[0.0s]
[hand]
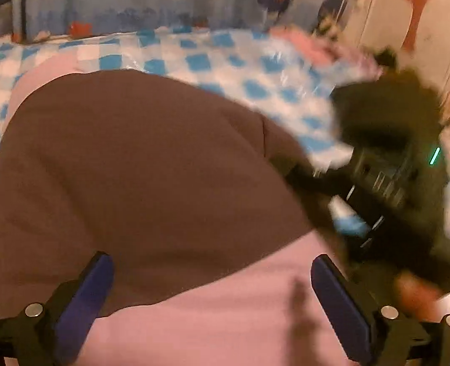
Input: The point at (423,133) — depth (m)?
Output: The depth at the point at (423,133) is 0.408m.
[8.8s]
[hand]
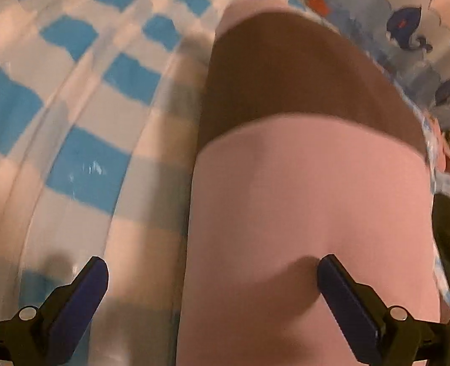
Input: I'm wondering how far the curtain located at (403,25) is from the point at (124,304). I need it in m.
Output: Between the point at (124,304) and the curtain located at (403,25), the distance is 1.257m.
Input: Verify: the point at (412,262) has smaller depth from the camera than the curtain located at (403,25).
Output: yes
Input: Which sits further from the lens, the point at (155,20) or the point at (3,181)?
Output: For the point at (3,181) versus the point at (155,20), the deeper object is the point at (155,20).
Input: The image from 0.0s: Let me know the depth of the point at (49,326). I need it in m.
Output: In camera coordinates, the point at (49,326) has a depth of 0.057m.
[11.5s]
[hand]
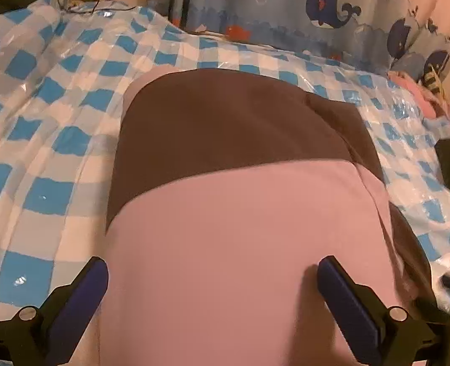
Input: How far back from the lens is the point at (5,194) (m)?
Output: The estimated depth of the point at (5,194) from the camera is 0.214m.
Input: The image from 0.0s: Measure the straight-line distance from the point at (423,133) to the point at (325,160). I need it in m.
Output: The distance separating the point at (423,133) and the point at (325,160) is roughly 0.243m.
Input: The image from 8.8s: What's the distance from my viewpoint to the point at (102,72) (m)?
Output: The image puts the point at (102,72) at a depth of 0.208m.
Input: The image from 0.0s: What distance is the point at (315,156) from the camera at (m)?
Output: From where the picture was taken, the point at (315,156) is about 0.428m away.
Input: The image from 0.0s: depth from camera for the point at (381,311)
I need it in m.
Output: The point at (381,311) lies at roughly 0.069m from the camera.
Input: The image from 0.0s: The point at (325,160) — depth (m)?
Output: The point at (325,160) appears at a camera distance of 0.419m.
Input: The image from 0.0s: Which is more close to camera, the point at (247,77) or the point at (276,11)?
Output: Comparing the point at (247,77) with the point at (276,11), the nearer to the camera is the point at (247,77).
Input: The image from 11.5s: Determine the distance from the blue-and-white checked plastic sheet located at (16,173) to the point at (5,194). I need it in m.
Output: In the real scene, the blue-and-white checked plastic sheet located at (16,173) and the point at (5,194) are separated by 0.038m, point to point.
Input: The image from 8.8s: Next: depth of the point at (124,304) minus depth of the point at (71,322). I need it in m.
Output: Along the optical axis, the point at (124,304) lies beyond the point at (71,322) by 0.081m.
